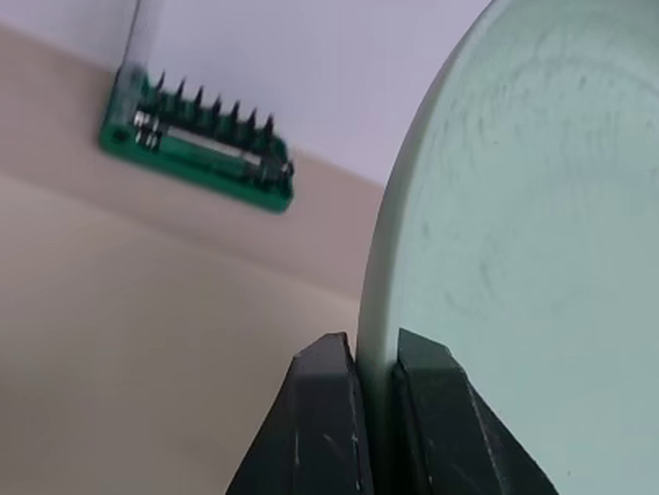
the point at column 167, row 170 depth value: 0.49 meters
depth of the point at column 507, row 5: 0.13 meters
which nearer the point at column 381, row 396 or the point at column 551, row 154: the point at column 381, row 396
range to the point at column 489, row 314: 0.12 meters
